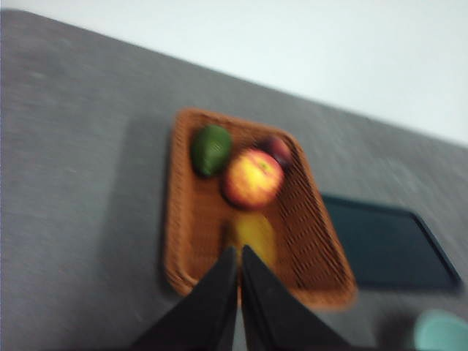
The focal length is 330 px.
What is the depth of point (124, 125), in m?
0.486
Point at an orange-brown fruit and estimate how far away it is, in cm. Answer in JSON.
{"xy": [254, 232], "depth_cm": 34.6}
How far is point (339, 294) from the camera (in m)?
0.330
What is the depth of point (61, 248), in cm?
32.0
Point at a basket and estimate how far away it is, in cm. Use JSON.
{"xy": [191, 242], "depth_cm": 36.8}
